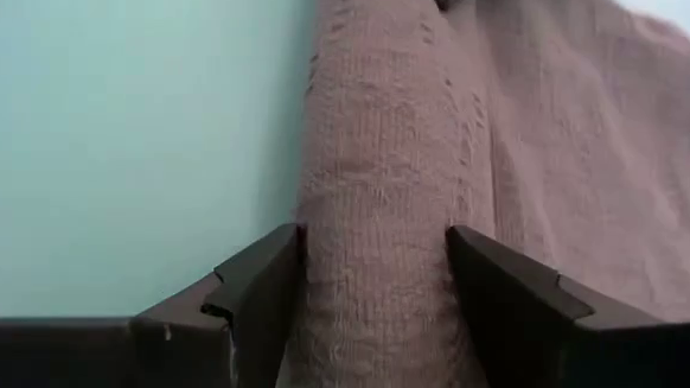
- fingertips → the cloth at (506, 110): 0.096 m
